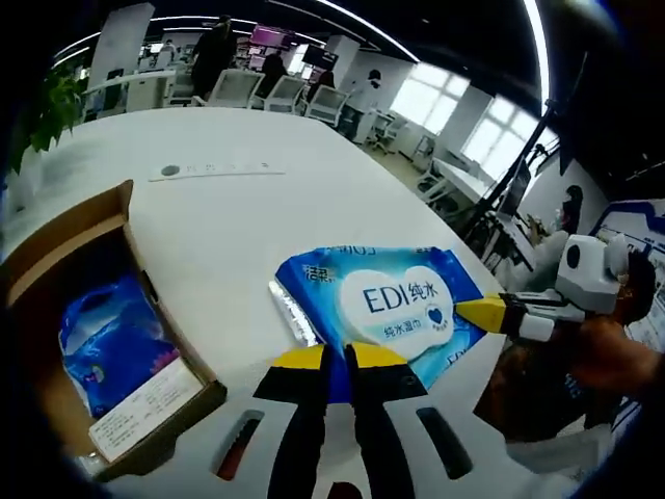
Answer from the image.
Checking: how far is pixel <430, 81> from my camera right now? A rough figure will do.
390 centimetres

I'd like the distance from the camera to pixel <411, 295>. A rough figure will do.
16 centimetres

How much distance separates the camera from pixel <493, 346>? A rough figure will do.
32 centimetres

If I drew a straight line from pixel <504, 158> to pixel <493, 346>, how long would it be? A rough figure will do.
469 centimetres

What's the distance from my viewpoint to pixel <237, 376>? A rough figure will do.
16 centimetres

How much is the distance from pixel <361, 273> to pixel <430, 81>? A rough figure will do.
597 centimetres

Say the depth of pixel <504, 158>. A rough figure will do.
328 centimetres

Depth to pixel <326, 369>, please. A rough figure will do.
10 centimetres

